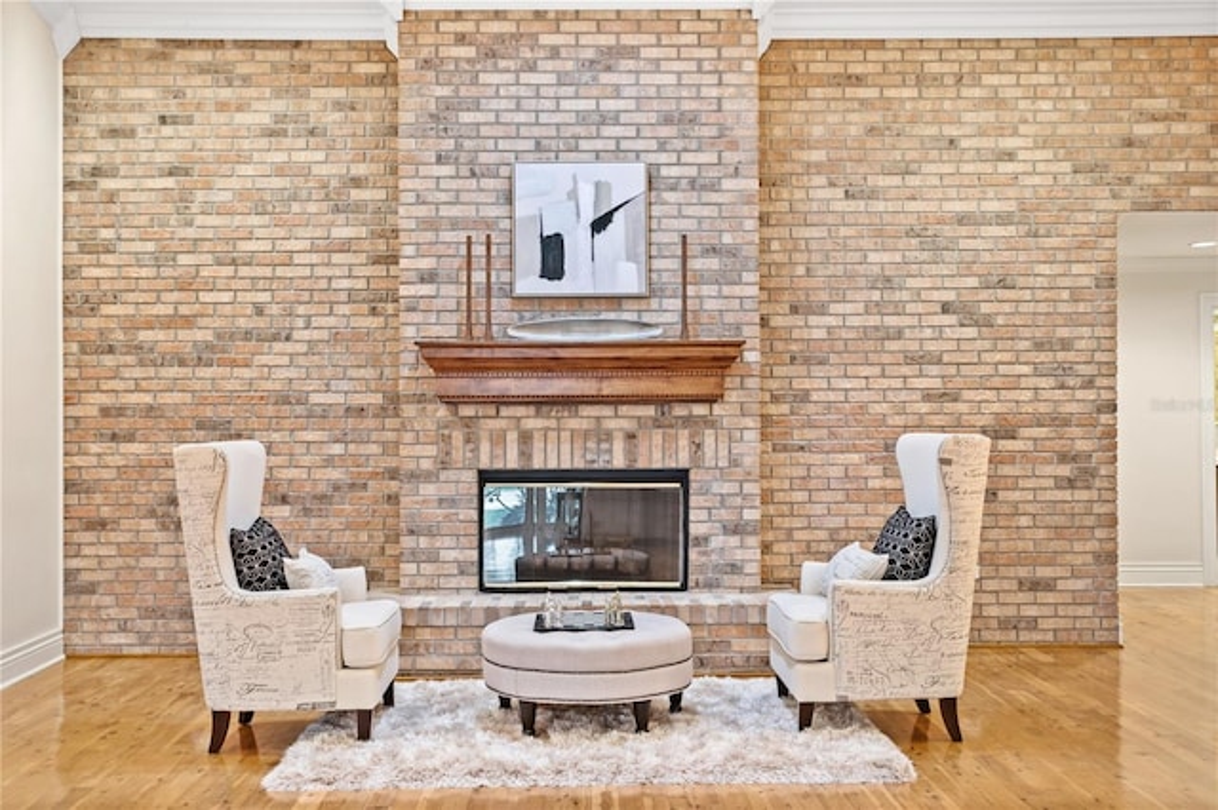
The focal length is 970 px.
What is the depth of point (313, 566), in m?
3.68
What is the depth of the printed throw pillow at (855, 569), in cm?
378.8
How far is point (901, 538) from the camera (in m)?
3.79
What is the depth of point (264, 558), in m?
3.67
